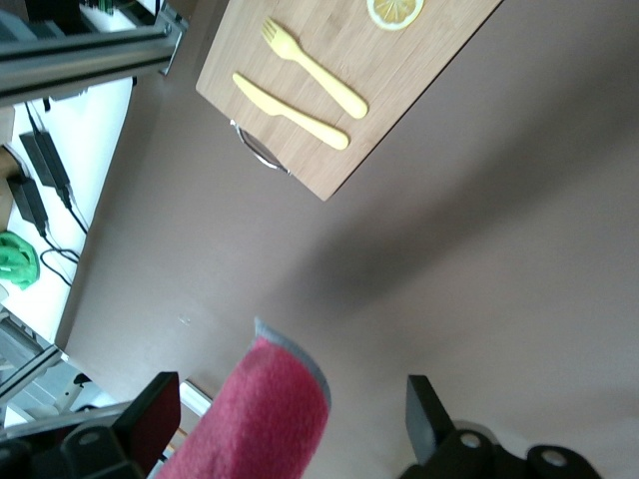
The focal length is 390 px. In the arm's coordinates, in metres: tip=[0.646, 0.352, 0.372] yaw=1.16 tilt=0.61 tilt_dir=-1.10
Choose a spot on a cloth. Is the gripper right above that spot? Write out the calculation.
Cloth: at (261, 431)
Spot straight below the gripper: (436, 134)
Error right in the picture ≈ -0.020 m
Error up in the picture ≈ -0.046 m
Picture right, in the arm's axes = (cos(yaw), sin(yaw)) = (cos(1.16), sin(1.16)) = (0.399, 0.917)
Picture up, in the arm's axes = (-sin(yaw), cos(yaw)) = (-0.917, 0.399)
Move = error right × picture right + error up × picture up = -0.020 × (0.399, 0.917) + (-0.046) × (-0.917, 0.399) = (0.034, -0.037) m
New position = tip + move = (0.646, 0.352) + (0.034, -0.037) = (0.680, 0.315) m
Distance to move = √(0.034² + (-0.037)²) = 0.050 m
Lined up (within 0.02 m)? 0.050 ≥ 0.02, so no
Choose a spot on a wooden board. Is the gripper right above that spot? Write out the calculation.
Wooden board: at (389, 67)
Spot straight below the gripper: (436, 134)
Error right in the picture ≈ -0.060 m
Error up in the picture ≈ 0.071 m
Picture right, in the arm's axes = (cos(yaw), sin(yaw)) = (cos(1.16), sin(1.16)) = (0.399, 0.917)
Picture up, in the arm's axes = (-sin(yaw), cos(yaw)) = (-0.917, 0.399)
Move = error right × picture right + error up × picture up = -0.060 × (0.399, 0.917) + 0.071 × (-0.917, 0.399) = (-0.089, -0.027) m
New position = tip + move = (0.646, 0.352) + (-0.089, -0.027) = (0.557, 0.325) m
Distance to move = √((-0.089)² + (-0.027)²) = 0.093 m
Lined up (within 0.02 m)? 0.093 ≥ 0.02, so no
